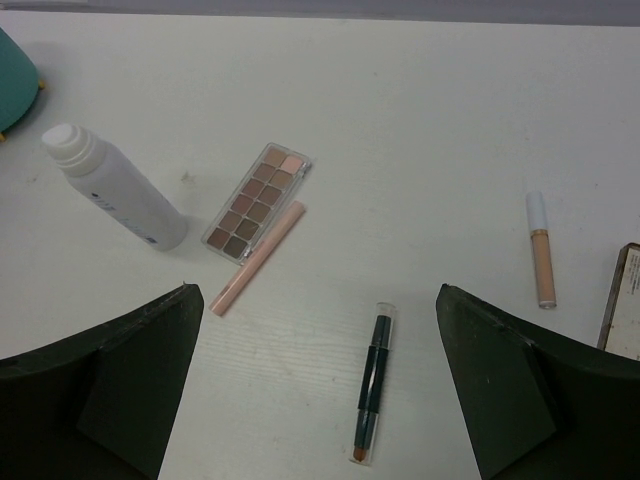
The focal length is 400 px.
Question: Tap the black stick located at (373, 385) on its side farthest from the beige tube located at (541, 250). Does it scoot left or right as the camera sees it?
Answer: right

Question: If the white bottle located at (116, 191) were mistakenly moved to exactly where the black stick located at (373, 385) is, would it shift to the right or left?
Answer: right

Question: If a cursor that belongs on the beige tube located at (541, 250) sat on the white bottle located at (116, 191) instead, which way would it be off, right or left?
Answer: left

